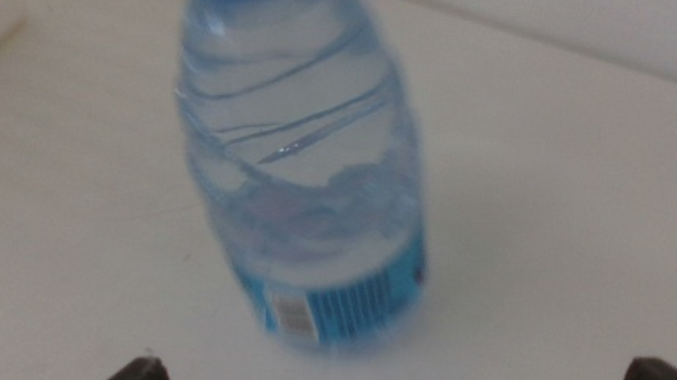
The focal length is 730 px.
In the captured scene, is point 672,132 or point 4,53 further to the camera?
point 4,53

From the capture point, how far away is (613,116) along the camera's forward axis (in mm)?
357

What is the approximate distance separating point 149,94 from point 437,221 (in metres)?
0.170

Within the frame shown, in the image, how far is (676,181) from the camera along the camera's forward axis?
33.0cm

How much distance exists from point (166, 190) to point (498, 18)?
0.187m

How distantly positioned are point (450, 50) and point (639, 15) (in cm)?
10.2

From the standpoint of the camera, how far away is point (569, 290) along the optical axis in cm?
29.9

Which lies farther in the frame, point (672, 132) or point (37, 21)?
point (37, 21)

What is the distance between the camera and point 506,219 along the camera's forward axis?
0.326 meters

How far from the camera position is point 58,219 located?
0.346 metres

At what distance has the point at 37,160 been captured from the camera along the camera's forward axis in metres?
0.369

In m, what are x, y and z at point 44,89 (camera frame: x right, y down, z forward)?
(-0.158, -0.054, 0.400)

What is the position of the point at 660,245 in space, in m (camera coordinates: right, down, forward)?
(0.137, 0.024, 0.309)

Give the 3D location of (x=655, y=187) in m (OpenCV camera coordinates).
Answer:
(0.143, -0.001, 0.329)

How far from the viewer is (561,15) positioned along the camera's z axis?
1.151 ft

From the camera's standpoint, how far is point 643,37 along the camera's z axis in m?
0.334

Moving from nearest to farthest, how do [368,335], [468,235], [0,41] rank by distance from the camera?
[368,335] < [468,235] < [0,41]

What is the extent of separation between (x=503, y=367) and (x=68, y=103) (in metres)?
0.261

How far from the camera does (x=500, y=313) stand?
0.975 feet

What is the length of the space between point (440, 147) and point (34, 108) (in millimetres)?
214

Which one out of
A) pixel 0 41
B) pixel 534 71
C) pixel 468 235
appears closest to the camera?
pixel 468 235

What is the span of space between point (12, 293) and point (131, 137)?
0.095m

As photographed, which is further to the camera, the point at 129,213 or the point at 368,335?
the point at 129,213
